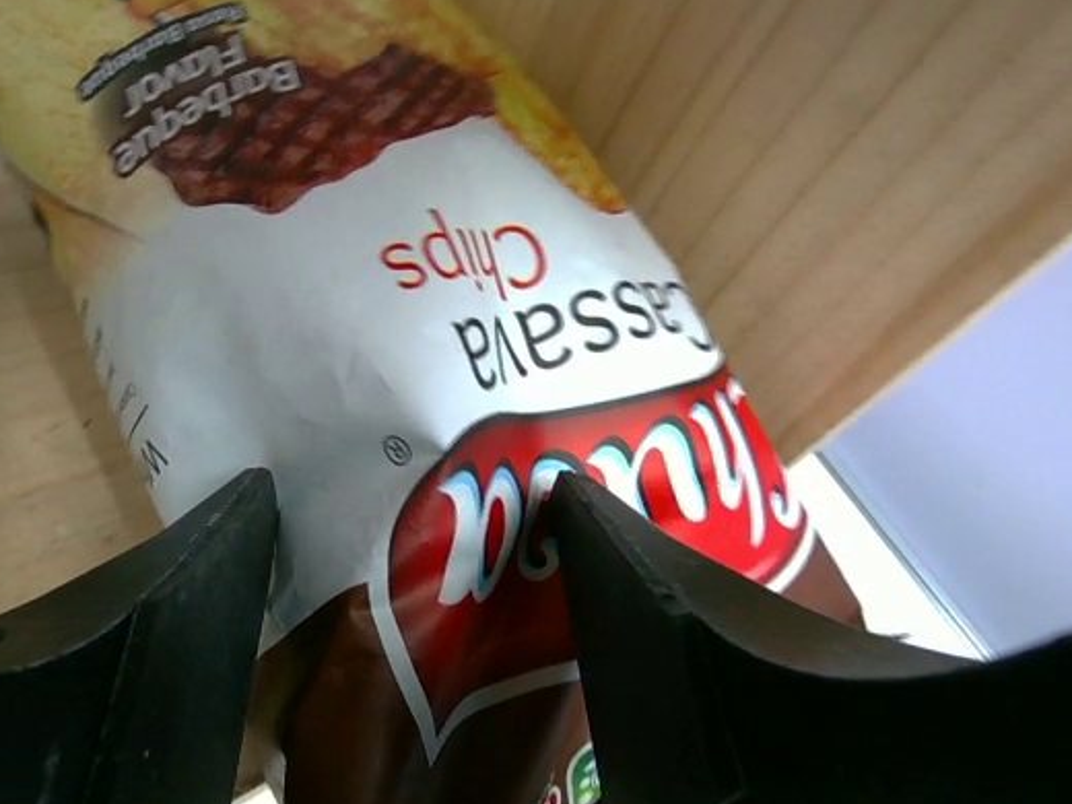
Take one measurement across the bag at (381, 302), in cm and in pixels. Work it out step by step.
True size ~ 12.2 cm
Edge pixels: (120, 423), (618, 194)
Size in pixels = sqrt((618 - 120)**2 + (423 - 194)**2) = 548 px
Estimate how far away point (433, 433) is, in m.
0.129
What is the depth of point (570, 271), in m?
0.162
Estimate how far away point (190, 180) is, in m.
0.159
